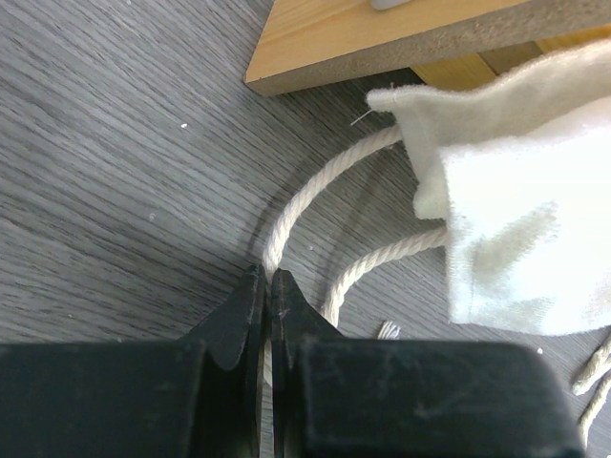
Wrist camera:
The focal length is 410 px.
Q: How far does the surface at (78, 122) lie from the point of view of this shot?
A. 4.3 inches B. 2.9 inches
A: A
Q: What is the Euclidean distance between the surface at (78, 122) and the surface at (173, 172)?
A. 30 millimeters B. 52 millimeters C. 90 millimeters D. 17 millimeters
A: A
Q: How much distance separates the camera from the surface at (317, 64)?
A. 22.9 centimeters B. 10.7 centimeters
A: B
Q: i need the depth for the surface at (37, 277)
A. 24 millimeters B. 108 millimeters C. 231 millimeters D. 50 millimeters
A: B
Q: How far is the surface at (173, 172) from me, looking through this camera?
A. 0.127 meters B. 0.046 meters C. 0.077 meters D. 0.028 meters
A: A
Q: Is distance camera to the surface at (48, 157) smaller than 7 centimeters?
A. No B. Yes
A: A
